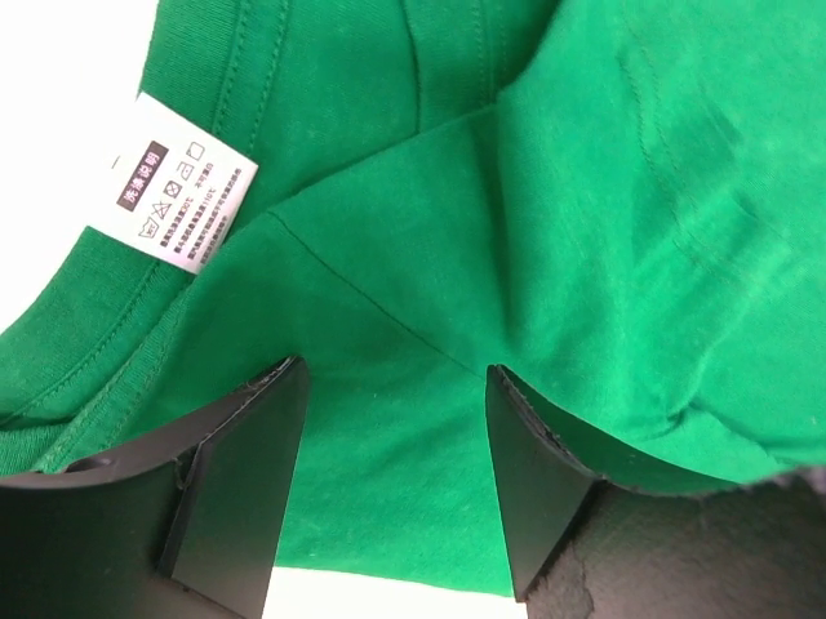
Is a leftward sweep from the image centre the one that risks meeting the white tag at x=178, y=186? yes
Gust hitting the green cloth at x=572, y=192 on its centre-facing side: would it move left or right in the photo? right
